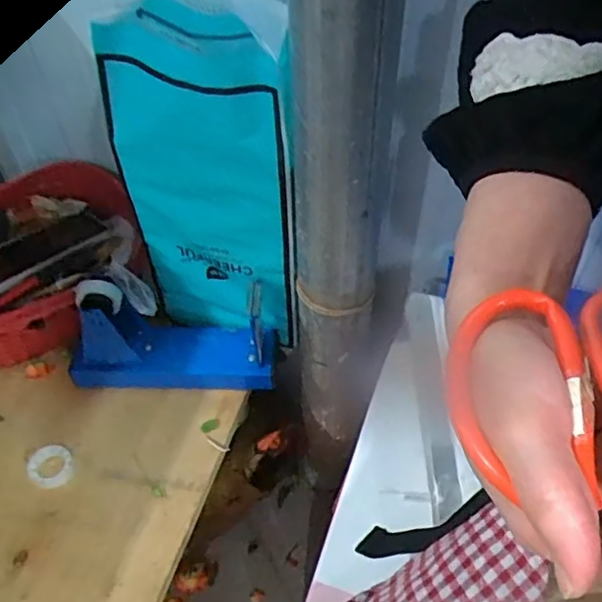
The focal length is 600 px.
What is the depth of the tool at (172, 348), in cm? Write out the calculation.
Opposite edges: (79, 332), (274, 335)
Actual size across the line of sight: about 19.4 cm
Size in pixels = sqrt((274 - 79)^2 + (335 - 332)^2) = 195 px
Depth = focal length * actual size / size in pixels = 600 * 19.4 / 195 = 59.7 cm
